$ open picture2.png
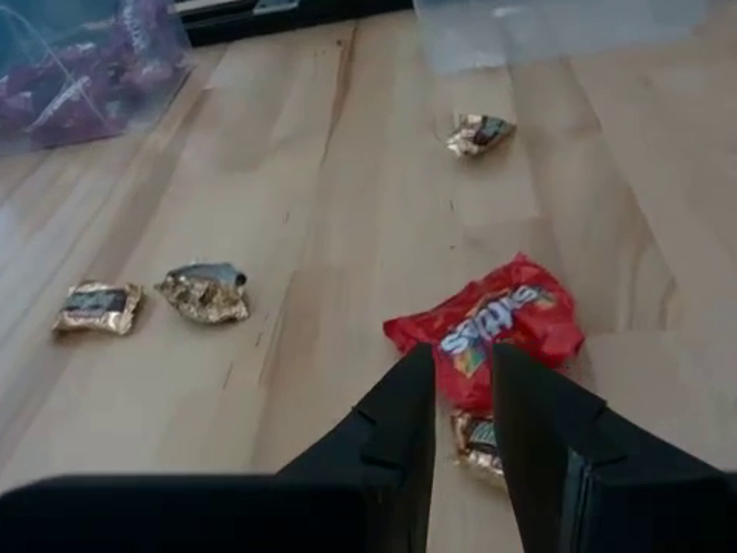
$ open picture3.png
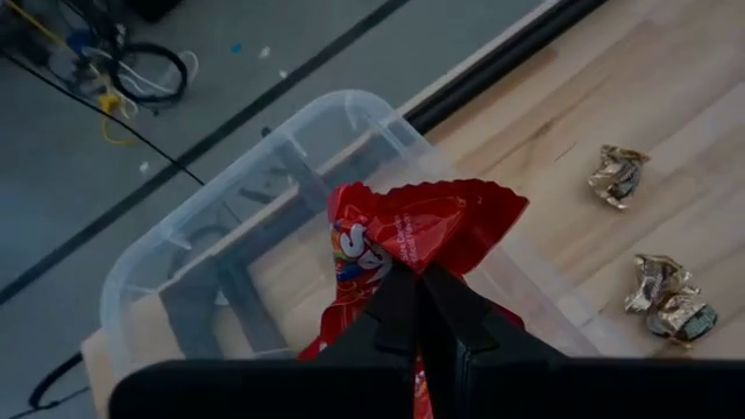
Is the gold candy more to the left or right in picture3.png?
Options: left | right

right

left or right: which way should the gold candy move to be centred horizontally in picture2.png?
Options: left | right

right

